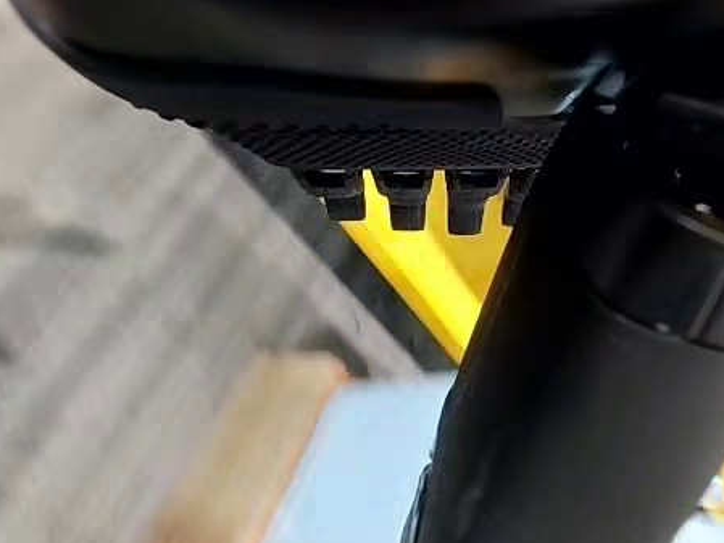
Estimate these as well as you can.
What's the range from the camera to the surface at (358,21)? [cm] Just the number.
5.2

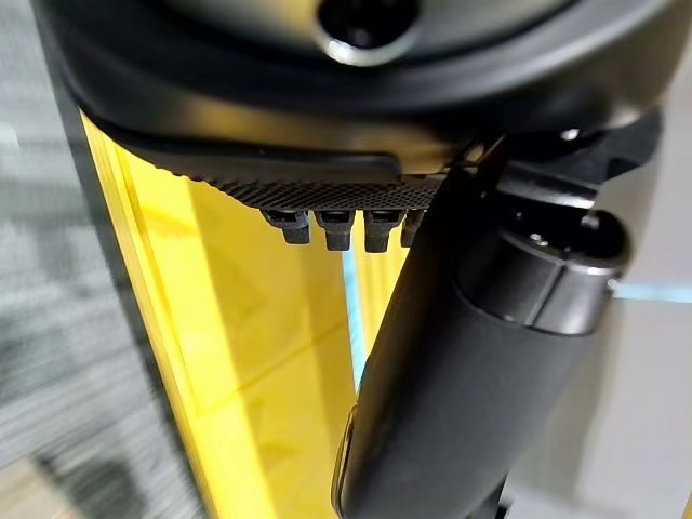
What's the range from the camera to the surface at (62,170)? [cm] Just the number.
47.3

